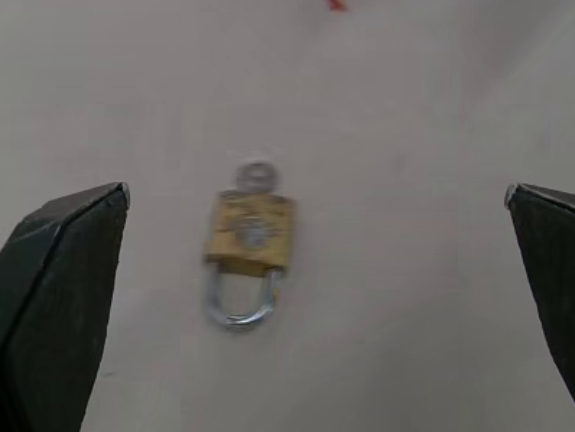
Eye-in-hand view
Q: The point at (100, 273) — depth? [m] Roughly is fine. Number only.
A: 0.09
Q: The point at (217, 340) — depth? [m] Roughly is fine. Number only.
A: 0.14
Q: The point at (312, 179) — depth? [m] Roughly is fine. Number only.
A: 0.17
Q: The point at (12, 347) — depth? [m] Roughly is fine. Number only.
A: 0.06
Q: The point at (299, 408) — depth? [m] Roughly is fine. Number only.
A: 0.13
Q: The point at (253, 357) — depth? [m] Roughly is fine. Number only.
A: 0.14
